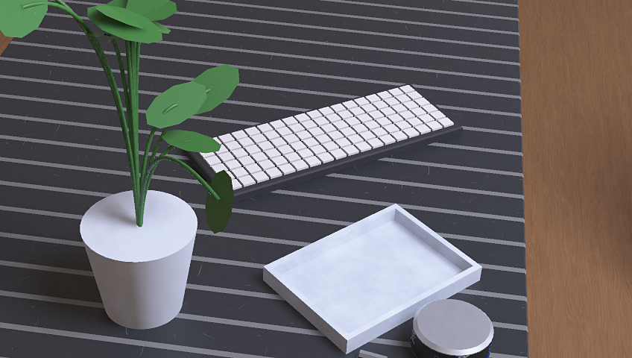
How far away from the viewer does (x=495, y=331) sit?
48.11 inches

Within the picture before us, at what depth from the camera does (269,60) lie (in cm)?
167.4

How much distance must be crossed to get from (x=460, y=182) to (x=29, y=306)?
562 mm

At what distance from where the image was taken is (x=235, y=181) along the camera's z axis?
139.5cm

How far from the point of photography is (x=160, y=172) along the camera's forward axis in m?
1.431

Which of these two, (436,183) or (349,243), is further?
(436,183)

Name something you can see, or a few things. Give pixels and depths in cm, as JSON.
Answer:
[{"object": "can", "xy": [451, 330], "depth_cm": 116.9}, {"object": "tray", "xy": [370, 276], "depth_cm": 128.2}]

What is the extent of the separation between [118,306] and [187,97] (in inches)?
9.26

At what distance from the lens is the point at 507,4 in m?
1.861

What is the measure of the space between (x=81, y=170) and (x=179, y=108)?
1.151 feet

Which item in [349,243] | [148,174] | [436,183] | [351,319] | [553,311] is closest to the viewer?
[148,174]

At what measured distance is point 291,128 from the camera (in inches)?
58.95

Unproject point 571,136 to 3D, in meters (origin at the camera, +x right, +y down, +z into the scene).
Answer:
(0.723, -0.119, 3.178)

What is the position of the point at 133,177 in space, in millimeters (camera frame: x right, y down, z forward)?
(-183, -2, 1128)

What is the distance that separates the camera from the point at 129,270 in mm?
1130

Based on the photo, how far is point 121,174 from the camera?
4.675 feet

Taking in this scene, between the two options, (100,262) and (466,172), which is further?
(466,172)

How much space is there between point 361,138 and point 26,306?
1.638ft
